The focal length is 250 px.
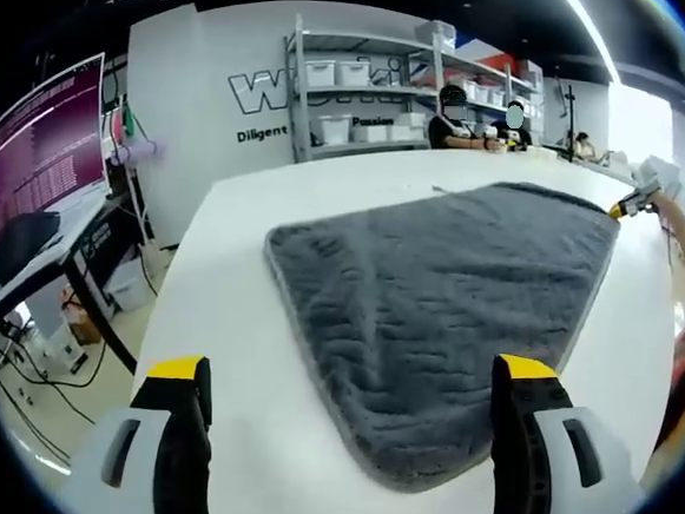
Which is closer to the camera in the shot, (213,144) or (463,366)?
(463,366)

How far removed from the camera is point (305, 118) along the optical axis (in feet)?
5.984

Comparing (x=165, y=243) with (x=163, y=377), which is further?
(x=165, y=243)

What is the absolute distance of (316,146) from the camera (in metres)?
2.064

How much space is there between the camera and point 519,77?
9.867ft

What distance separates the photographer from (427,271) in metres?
0.236

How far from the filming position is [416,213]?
1.220 ft

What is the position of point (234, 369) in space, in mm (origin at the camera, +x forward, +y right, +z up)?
(159, -81, -83)

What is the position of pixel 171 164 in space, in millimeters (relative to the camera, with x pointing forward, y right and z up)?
(1935, -1708, 902)

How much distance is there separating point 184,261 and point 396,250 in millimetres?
296

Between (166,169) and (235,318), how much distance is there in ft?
8.375

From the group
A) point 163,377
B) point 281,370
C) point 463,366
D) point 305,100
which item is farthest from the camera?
point 305,100

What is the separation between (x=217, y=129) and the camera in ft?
6.732

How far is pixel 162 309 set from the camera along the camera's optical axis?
221 mm

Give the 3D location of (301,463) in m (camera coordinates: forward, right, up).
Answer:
(0.100, -0.023, -0.112)

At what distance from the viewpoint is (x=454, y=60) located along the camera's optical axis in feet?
7.001

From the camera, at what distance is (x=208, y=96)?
1839mm

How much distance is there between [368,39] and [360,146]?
3.790 feet

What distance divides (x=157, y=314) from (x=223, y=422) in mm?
164

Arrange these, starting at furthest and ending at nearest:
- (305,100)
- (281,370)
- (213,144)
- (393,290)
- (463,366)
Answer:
(213,144) > (305,100) > (393,290) > (281,370) > (463,366)

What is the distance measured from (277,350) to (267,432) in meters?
0.067

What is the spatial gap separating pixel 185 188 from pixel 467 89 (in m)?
3.444
